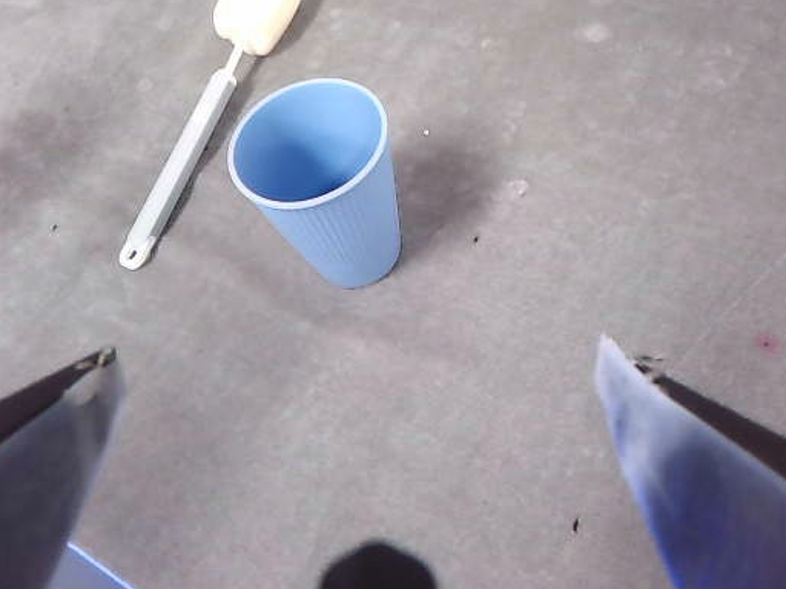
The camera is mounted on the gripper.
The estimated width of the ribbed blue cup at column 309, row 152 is 7 centimeters.
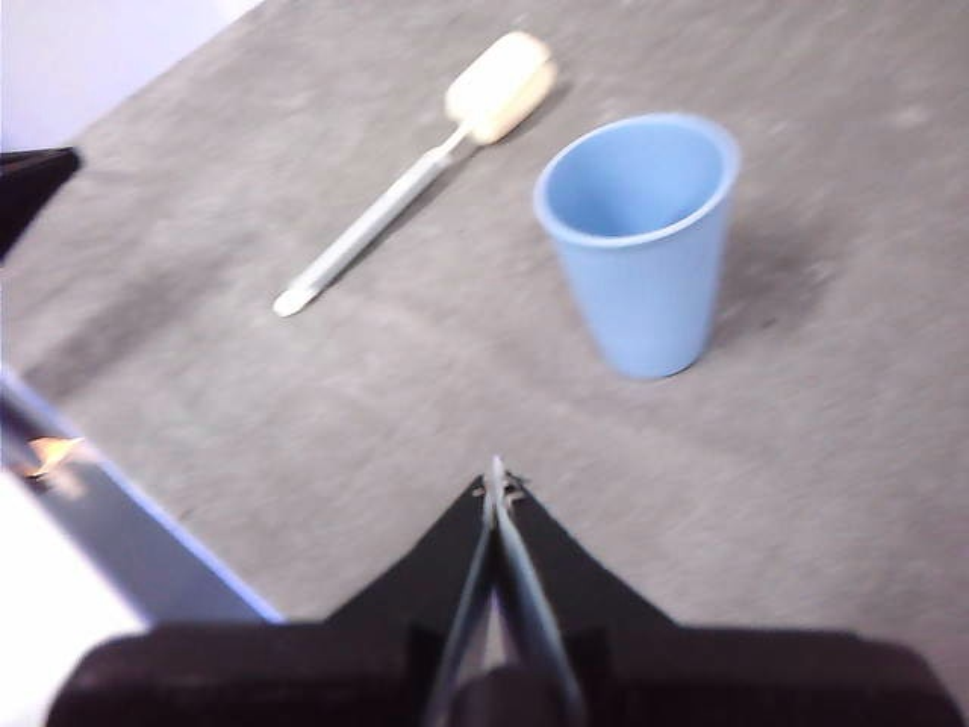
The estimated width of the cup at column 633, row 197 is 8 centimeters.
